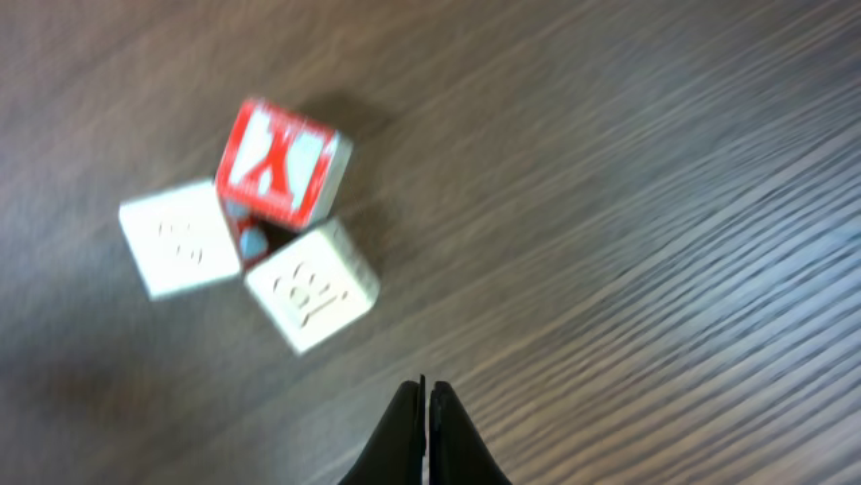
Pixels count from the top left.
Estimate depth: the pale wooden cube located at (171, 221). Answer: 130 mm
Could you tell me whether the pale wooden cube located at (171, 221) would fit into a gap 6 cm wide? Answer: yes
